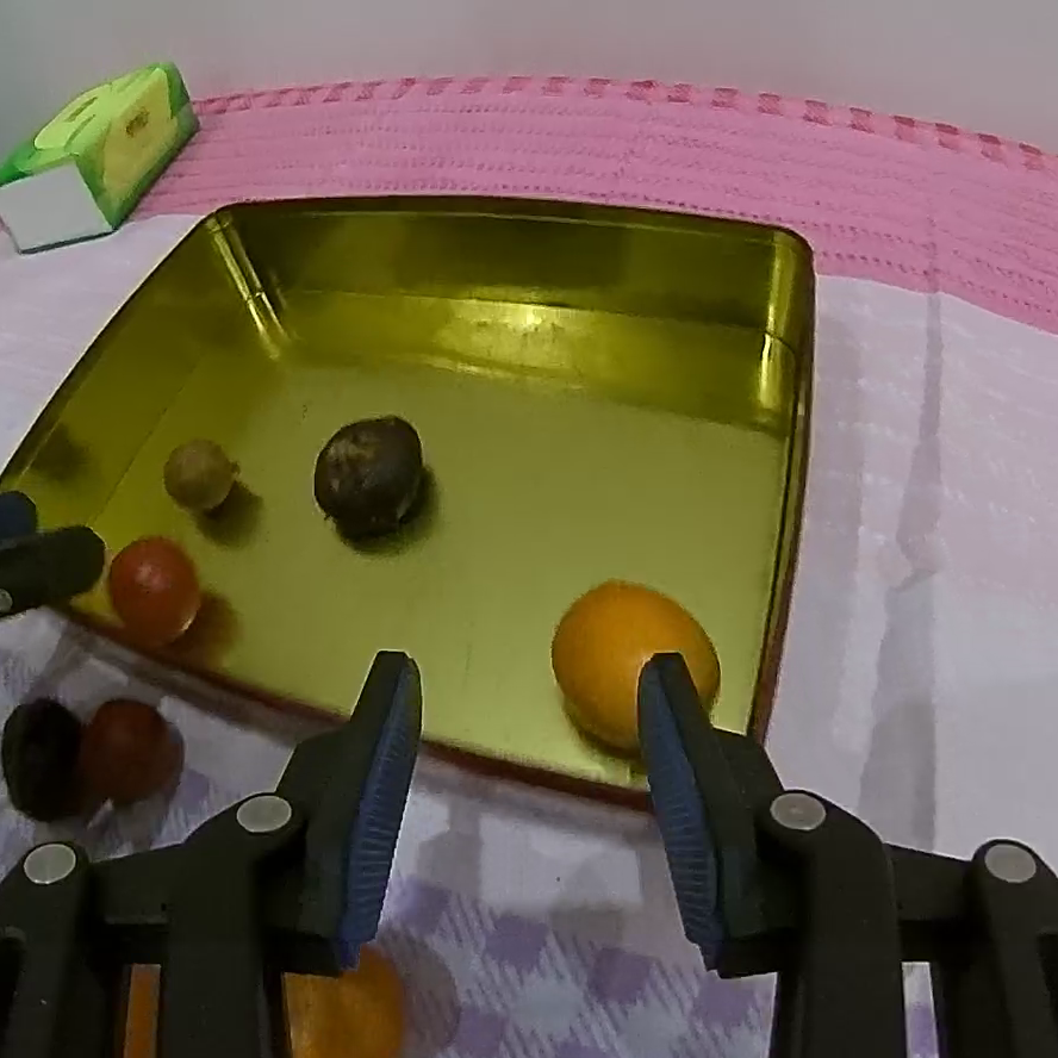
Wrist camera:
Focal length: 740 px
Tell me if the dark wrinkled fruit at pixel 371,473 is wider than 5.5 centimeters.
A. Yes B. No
B.
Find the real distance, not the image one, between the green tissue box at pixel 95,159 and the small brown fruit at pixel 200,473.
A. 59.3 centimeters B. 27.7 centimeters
B.
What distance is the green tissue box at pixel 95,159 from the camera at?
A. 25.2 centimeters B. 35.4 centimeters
B.
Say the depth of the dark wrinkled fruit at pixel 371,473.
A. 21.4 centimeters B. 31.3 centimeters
A.
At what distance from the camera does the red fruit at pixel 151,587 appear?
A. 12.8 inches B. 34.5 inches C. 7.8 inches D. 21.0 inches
C.
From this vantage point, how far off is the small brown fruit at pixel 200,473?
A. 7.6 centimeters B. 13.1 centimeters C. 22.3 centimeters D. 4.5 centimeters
C.
